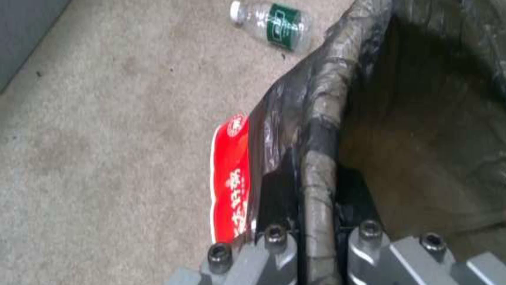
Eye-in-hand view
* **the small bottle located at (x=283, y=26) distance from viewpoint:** 57.7 centimetres
